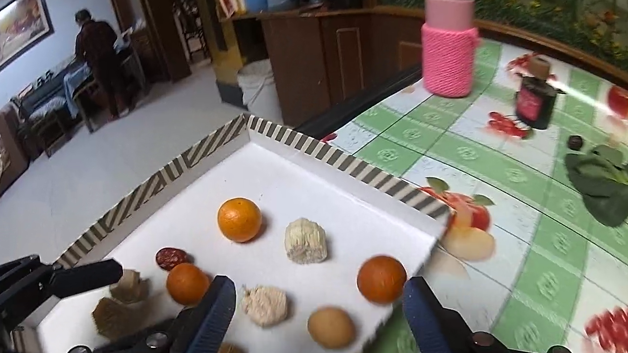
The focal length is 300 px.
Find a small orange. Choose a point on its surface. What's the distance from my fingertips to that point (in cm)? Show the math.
Where the fingertips would meet: at (320, 284), depth ≈ 12.9 cm
Small orange: at (238, 218), depth ≈ 21.2 cm
Ahead = object depth − fingertip depth = 21.2 − 12.9 = 8.3 cm
Right of the fingertips ≈ -5.9 cm
Down from the fingertips ≈ -2.6 cm
Straight-line distance = √(ahead² + right² + down²) = √(8.3² + (-5.9)² + (-2.6)²) = 10.5 cm
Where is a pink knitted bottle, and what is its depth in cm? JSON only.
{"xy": [449, 34], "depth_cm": 30.9}
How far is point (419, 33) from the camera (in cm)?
107.3
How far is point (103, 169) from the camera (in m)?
1.939
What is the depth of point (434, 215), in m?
0.203
